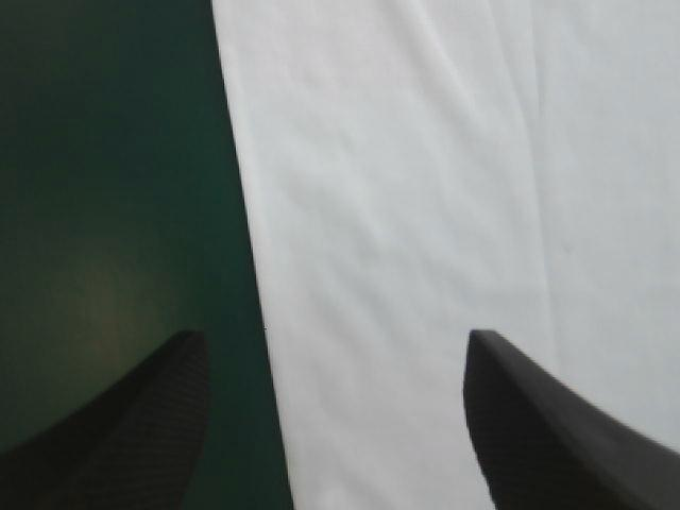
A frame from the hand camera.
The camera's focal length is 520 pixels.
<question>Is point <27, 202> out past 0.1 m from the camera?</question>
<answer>Yes</answer>
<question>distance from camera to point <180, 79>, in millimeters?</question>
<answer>229</answer>
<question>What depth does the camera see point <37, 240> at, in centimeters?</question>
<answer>23</answer>
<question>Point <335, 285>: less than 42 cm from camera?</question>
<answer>Yes</answer>
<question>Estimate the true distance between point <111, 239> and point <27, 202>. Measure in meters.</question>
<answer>0.04</answer>
